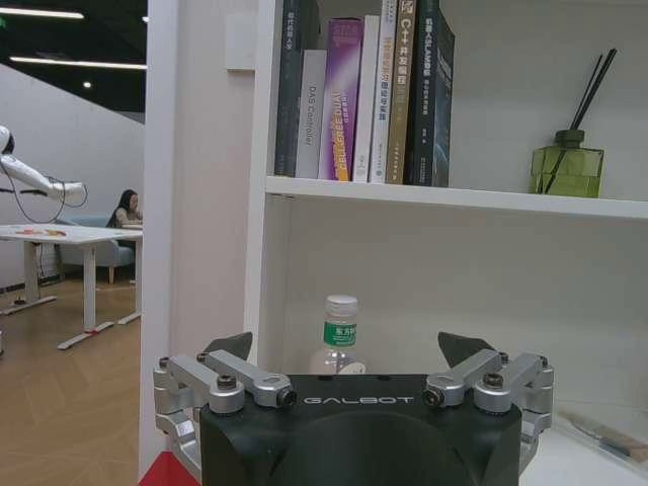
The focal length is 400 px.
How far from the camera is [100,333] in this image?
2.959 metres

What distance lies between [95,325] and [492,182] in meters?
3.267

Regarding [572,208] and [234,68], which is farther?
[234,68]

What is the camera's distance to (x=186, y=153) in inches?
27.09

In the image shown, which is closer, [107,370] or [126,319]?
[107,370]

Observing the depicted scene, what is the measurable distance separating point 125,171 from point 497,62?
514.5 cm

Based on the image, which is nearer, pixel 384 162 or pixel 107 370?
pixel 384 162

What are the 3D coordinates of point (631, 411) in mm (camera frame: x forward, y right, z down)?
(674, 521, 276)

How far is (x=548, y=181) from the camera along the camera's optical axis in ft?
2.041

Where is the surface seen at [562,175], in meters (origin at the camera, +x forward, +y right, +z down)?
(0.620, 0.372, -0.115)

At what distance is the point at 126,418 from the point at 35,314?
204.1 cm

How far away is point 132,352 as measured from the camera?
265.8 cm

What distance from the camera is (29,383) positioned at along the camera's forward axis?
2144 millimetres

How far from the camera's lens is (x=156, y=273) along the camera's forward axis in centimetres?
70.7

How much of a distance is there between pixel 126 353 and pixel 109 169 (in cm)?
316.5

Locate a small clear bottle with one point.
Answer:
(341,322)

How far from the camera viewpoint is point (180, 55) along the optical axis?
0.668m

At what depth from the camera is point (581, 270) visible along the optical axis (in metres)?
0.672
